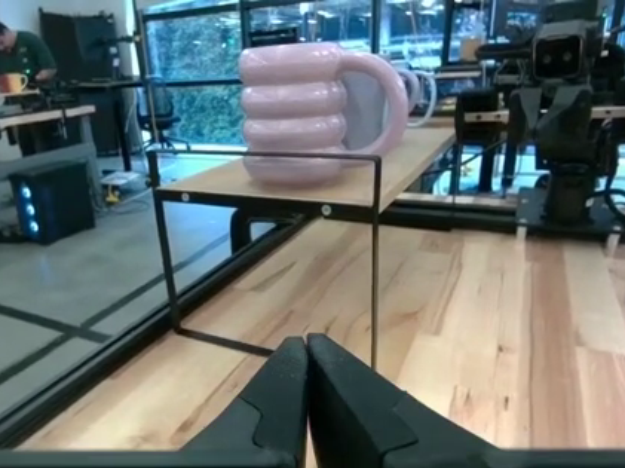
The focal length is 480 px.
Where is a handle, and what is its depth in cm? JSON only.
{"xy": [362, 61], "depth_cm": 35.9}
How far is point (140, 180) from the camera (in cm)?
472.4
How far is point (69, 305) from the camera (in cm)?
249.2
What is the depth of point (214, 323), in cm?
50.0
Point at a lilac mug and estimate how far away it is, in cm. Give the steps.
Position in the image: (290, 73)
Edge pixels: (242, 94), (407, 101)
Size in the image = sqrt((407 - 242)^2 + (101 - 94)^2) = 165 px
Physical size: about 12.7 cm
Depth = focal length * physical size / size in the image = 480 * 12.7 / 165 = 36.9 cm
